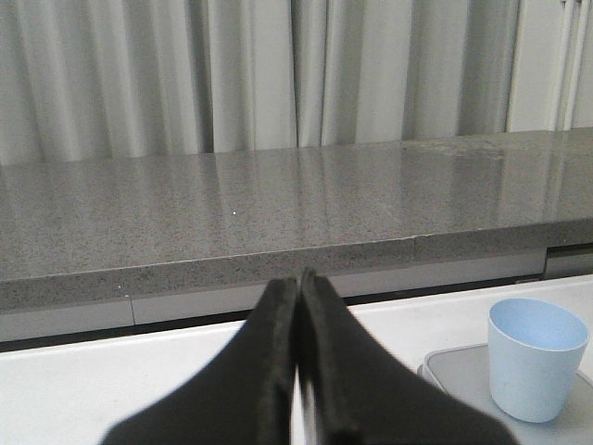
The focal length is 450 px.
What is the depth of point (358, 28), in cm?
115.9
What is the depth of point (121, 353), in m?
0.54
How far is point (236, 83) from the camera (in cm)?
113.3
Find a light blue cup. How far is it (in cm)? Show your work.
Location: (528, 371)
Endpoints: (507, 412), (547, 303)
Size in the image = sqrt((547 - 507)^2 + (412 - 303)^2) = 116 px
True size: about 9.9 cm
Depth = focal length * true size / size in the image = 450 * 9.9 / 116 = 38.4 cm
